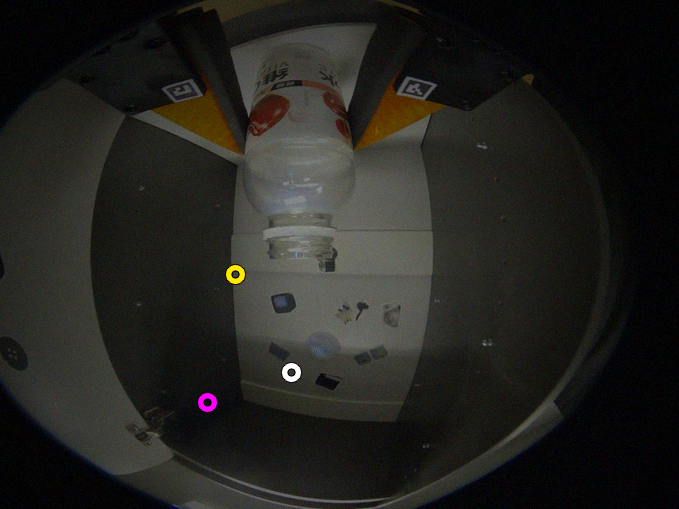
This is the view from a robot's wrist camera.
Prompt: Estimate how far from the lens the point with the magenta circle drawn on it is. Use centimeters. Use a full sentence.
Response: The distance between the lens and the point with the magenta circle drawn on it is 29.1 cm.

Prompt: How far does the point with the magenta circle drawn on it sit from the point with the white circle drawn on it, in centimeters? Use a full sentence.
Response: The segment joining the point with the white circle drawn on it and the point with the magenta circle drawn on it has a length of 19.1 cm.

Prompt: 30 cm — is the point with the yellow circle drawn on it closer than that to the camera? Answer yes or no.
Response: No

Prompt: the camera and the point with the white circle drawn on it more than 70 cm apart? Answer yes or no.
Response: No

